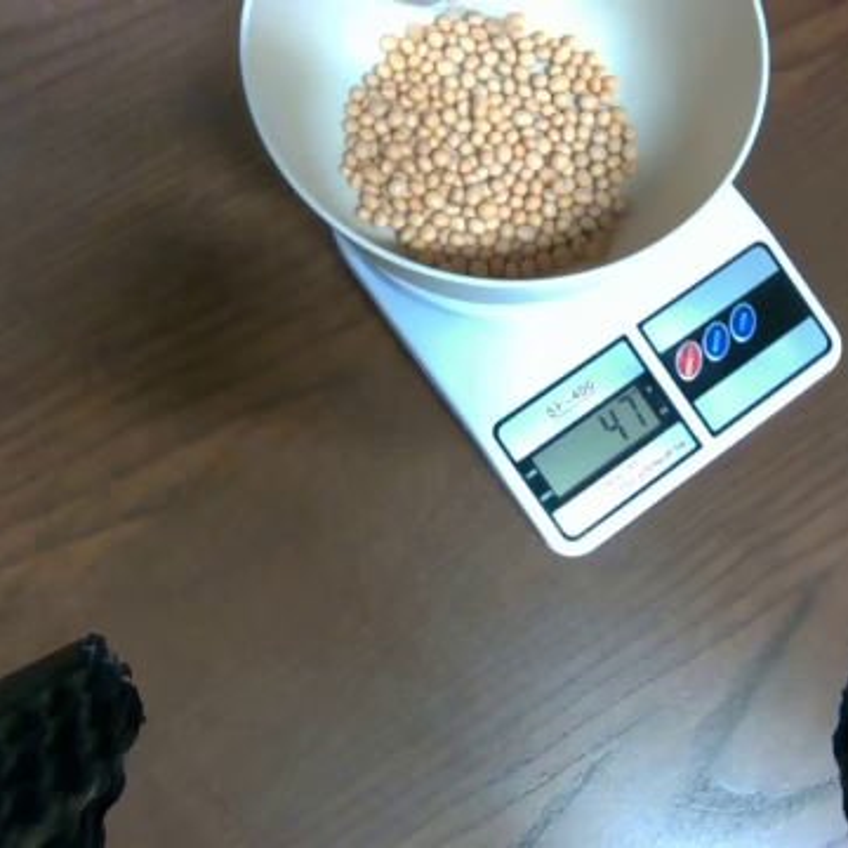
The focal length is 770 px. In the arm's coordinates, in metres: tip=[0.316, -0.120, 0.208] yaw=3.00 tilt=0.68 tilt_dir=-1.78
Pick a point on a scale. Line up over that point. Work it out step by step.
Scale: at (679, 387)
Spot straight below the gripper: (462, 629)
Gap right in the image: about 0.086 m
Gap up in the image: about 0.096 m
Image right, in the arm's axes = (cos(yaw), sin(yaw)) = (cos(3.00), sin(3.00)) = (-0.990, 0.141)
Image up, in the arm's axes = (-sin(yaw), cos(yaw)) = (-0.141, -0.990)
Move = gap right * image right + gap up * image up = 0.086 * (-0.990, 0.141) + 0.096 * (-0.141, -0.990) = (-0.099, -0.083) m
Target = tip + move = (0.316, -0.120) + (-0.099, -0.083) = (0.217, -0.203) m
Length of the move = sqrt((-0.099)^2 + (-0.083)^2) = 0.129 m
Lined up already (within 0.02 m)? 0.129 >= 0.02, so no
